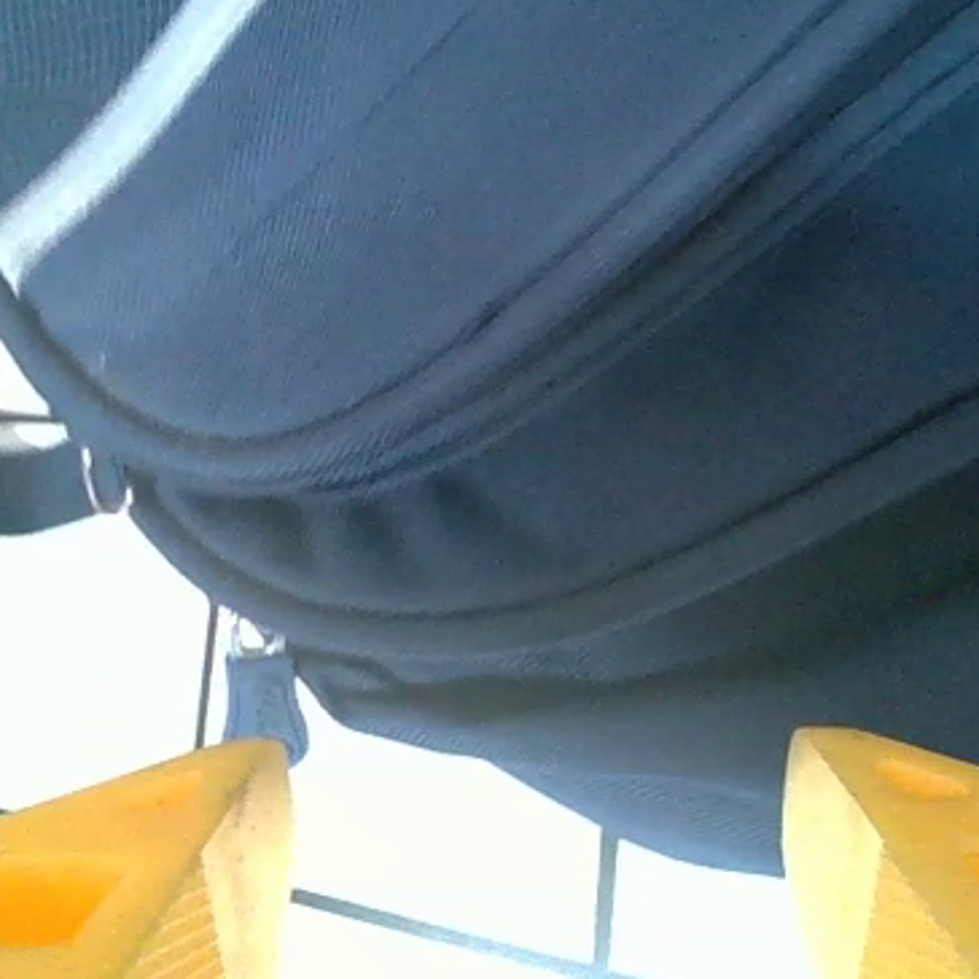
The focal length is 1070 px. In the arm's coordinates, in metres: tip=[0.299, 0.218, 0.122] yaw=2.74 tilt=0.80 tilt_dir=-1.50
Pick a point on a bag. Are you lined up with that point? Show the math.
Bag: at (695, 251)
Going straight down, the gripper lands at: (689, 744)
Error right in the image ≈ 0.015 m
Error up in the image ≈ 0.049 m
Image right, in the arm's axes = (cos(yaw), sin(yaw)) = (cos(2.74), sin(2.74)) = (-0.920, 0.391)
Image up, in the arm's axes = (-sin(yaw), cos(yaw)) = (-0.391, -0.920)
Move = error right · image right + error up · image up = 0.015 · (-0.920, 0.391) + 0.049 · (-0.391, -0.920) = (-0.033, -0.039) m
Goal = tip + move = (0.299, 0.218) + (-0.033, -0.039) = (0.266, 0.179) m
Distance to move = √((-0.033)² + (-0.039)²) = 0.051 m
Lined up (within 0.02 m)? 0.051 ≥ 0.02, so no
